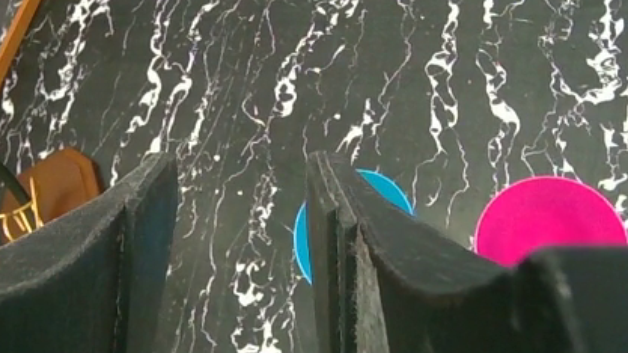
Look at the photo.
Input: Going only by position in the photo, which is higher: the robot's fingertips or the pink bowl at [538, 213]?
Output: The robot's fingertips are higher in the photo.
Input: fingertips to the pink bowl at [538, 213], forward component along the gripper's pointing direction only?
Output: Roughly 8.8 cm.
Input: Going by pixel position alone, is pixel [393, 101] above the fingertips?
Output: Yes.
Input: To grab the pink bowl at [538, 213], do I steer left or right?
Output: I'd say right.
